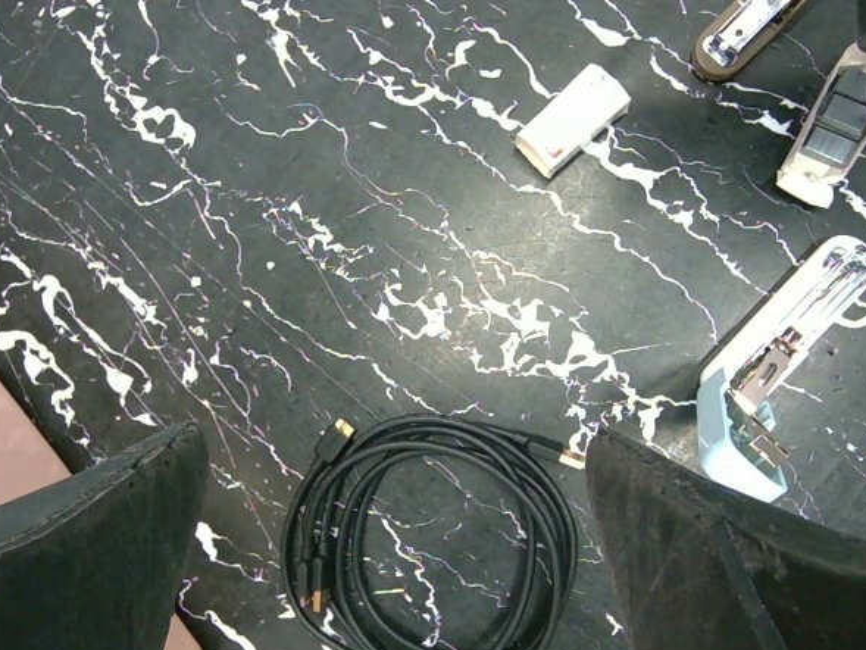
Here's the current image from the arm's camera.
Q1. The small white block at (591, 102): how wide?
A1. 2.9 cm

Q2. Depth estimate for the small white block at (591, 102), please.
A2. 32.6 cm

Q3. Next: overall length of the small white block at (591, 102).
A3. 5.8 cm

